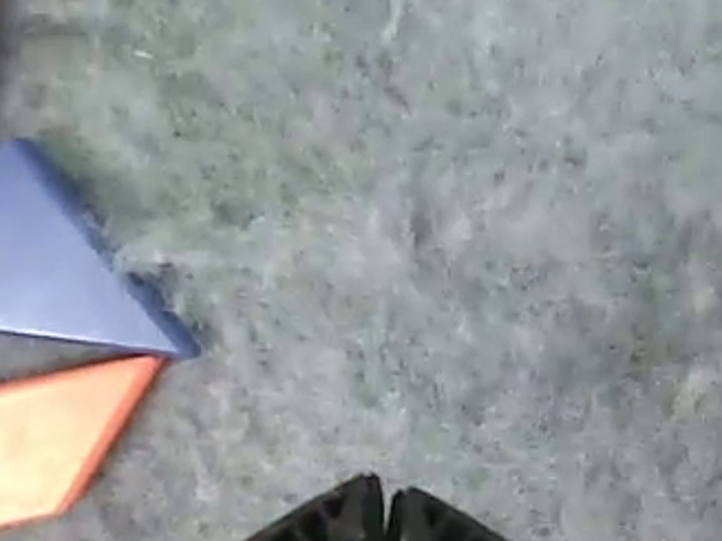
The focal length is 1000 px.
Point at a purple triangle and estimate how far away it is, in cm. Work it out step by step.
Position in the image: (9, 266)
Opposite edges: (6, 332), (31, 144)
Apparent size = sqrt((31 - 6)^2 + (332 - 144)^2) = 190 px
Actual size: about 3.4 cm
Distance from the camera = focal length * actual size / apparent size = 1000 * 3.4 / 190 = 17.9 cm
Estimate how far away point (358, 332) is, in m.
0.195
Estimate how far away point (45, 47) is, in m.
0.183
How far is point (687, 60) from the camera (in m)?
0.187
